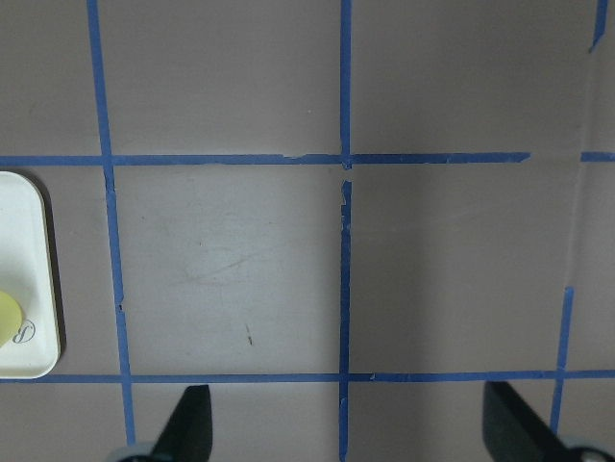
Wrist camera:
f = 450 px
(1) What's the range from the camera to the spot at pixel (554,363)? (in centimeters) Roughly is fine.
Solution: 50 cm, roughly.
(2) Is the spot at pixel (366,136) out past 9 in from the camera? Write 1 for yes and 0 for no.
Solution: 1
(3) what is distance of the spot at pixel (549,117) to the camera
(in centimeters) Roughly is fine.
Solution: Looks like 44 cm.
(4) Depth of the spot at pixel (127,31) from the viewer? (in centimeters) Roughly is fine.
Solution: Roughly 41 cm from the viewpoint.
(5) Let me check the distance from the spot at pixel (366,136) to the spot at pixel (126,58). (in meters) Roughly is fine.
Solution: About 0.24 m apart.
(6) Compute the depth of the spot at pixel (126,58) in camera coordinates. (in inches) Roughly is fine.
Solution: Its depth is about 17 in.
